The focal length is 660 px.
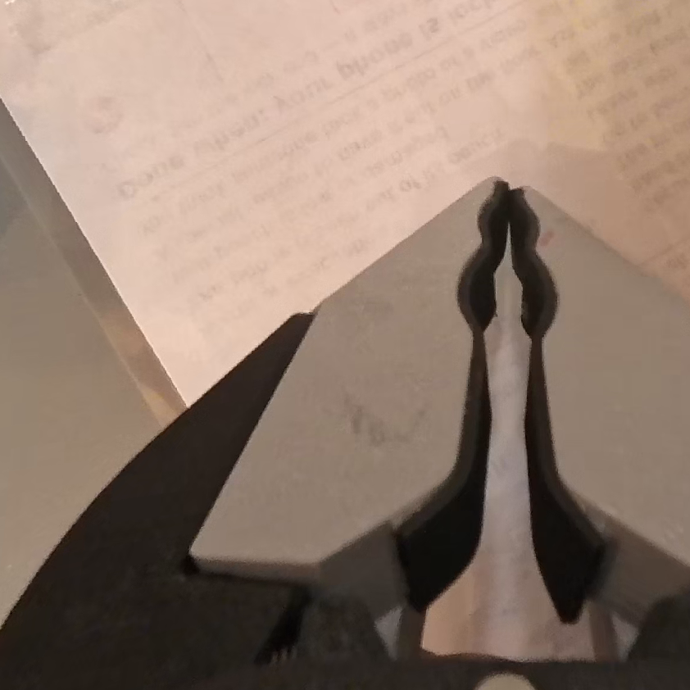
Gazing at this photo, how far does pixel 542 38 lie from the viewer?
0.139m

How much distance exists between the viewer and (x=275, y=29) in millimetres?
149

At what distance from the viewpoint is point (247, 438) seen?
0.277 feet

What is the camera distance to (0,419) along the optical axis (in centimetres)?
16.8

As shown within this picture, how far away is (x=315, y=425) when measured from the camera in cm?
8.4

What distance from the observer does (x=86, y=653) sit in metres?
0.069

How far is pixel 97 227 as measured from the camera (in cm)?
16.0

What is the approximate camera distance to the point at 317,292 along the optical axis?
0.506 feet

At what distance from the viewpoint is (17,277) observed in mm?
164
